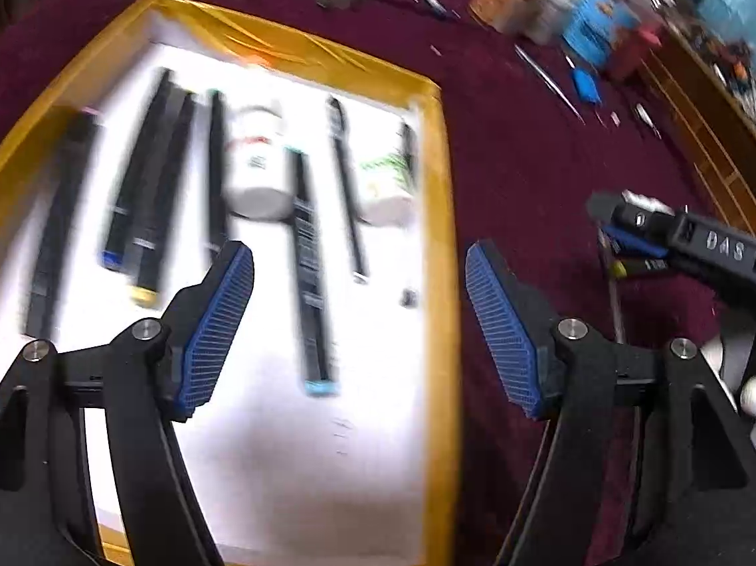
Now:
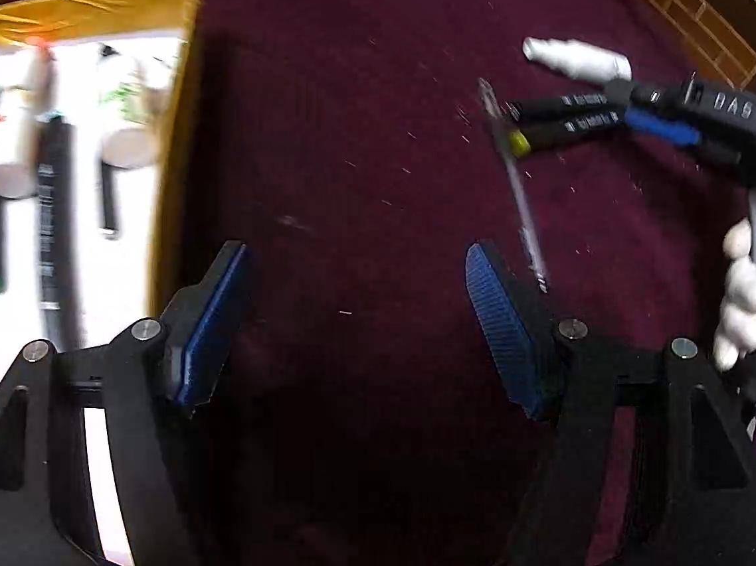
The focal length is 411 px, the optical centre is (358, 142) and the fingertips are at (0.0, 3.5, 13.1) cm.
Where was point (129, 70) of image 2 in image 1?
[391, 142]
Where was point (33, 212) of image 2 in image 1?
[285, 240]
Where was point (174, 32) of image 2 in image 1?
[395, 110]
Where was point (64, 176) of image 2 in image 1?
[313, 213]
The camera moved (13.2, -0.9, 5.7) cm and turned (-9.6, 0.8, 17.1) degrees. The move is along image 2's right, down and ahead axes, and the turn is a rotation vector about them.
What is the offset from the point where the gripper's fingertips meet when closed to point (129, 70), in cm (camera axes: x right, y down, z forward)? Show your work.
In image 1: (391, 142)
Lens distortion: too large to triangulate
Depth by eye ≈ 19.4 cm
Right of the camera ≈ -12.4 cm
Down from the camera ≈ -3.9 cm
From the fingertips = (right, down, depth) - fingertips = (-12.4, -3.9, 19.4) - (0.0, 3.5, 13.1) = (-12.4, -7.4, 6.3) cm
Is that point where the fingertips would close? no
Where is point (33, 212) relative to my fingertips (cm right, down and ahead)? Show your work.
In image 1: (285, 240)
Lens distortion: too large to triangulate
Depth by eye ≈ 16.2 cm
Right of the camera ≈ -17.0 cm
Down from the camera ≈ 3.6 cm
From the fingertips = (right, down, depth) - fingertips = (-17.0, 3.6, 16.2) - (0.0, 3.5, 13.1) = (-17.0, 0.1, 3.1) cm
Is that point where the fingertips would close? no
